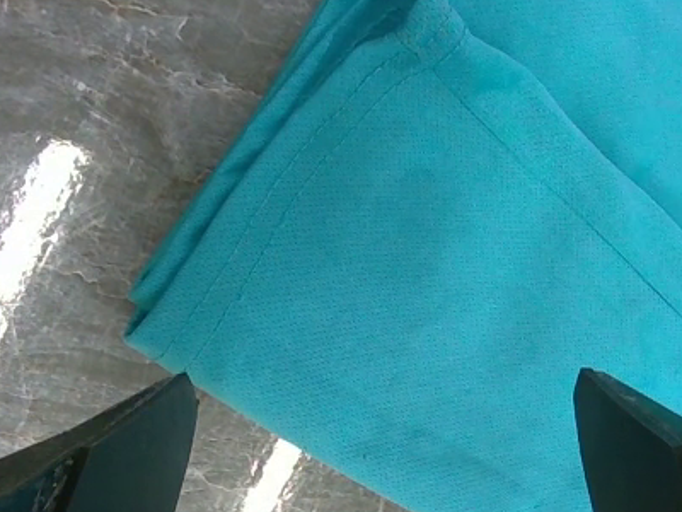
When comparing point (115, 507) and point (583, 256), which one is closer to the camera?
point (115, 507)

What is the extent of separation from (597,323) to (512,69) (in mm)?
89

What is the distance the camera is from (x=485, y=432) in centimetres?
21.4

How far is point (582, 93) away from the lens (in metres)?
0.213

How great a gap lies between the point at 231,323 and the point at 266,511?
0.224 ft

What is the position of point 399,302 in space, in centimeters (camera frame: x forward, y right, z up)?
(19.8, 1.8, -1.4)

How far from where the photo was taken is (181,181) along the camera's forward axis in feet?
0.627

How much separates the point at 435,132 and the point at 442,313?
54 millimetres

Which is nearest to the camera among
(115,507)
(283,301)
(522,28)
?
(115,507)

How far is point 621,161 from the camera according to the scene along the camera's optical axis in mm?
219

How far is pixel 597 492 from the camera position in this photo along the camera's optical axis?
0.126 meters

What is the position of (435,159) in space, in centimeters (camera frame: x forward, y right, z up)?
(19.6, 2.8, 2.8)

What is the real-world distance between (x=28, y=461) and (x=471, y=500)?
156 millimetres

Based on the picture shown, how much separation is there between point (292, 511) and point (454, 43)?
147 mm

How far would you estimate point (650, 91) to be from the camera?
219 mm

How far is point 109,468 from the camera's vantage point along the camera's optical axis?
0.105 meters

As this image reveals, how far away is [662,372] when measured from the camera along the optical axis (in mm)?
226

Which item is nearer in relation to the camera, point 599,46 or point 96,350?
point 96,350

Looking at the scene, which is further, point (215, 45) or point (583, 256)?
point (583, 256)

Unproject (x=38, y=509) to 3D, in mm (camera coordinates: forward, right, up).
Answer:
(85, -38, -32)

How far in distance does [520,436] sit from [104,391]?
5.18 inches

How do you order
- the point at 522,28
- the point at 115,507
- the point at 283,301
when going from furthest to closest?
the point at 522,28 → the point at 283,301 → the point at 115,507

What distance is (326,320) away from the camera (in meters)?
0.189
